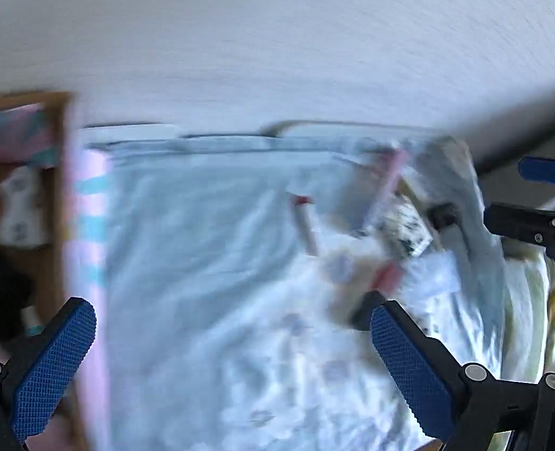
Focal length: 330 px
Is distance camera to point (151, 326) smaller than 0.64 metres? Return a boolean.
True
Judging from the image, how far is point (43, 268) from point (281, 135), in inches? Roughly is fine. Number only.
10
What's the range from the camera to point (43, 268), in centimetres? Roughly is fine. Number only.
23
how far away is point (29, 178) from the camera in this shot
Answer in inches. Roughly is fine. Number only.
9
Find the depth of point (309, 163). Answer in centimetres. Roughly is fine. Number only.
36
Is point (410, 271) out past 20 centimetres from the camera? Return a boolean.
True
